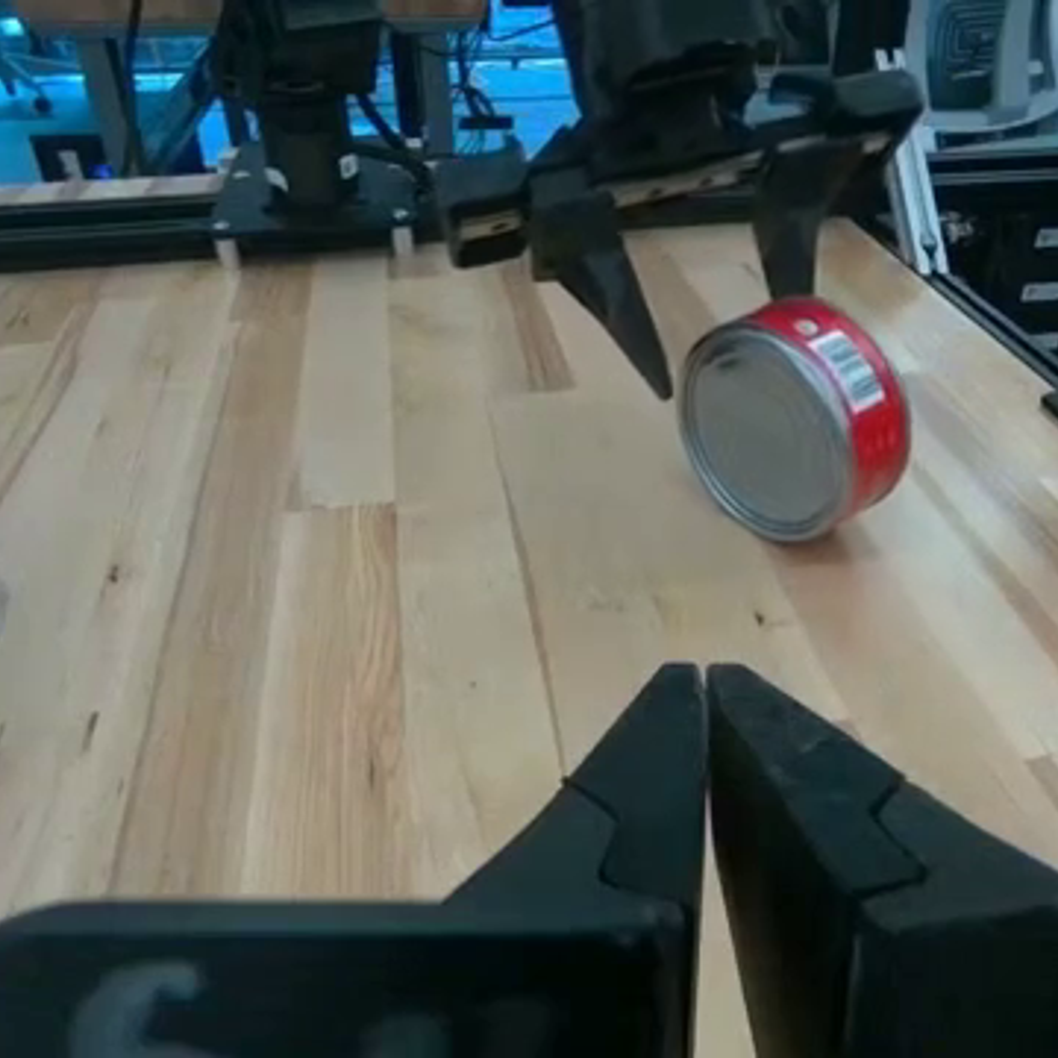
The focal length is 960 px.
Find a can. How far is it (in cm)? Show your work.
Location: (797, 409)
Endpoints: (731, 322), (854, 515)
Span in pixels = √((854 - 731)² + (515 - 322)²) = 229 px
Real span ≈ 7.9 cm
Depth = focal length × real span / span in pixels = 960 × 7.9 / 229 = 33.1 cm
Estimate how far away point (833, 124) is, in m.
0.34
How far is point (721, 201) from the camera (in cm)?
64.6
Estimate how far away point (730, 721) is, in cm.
8.8
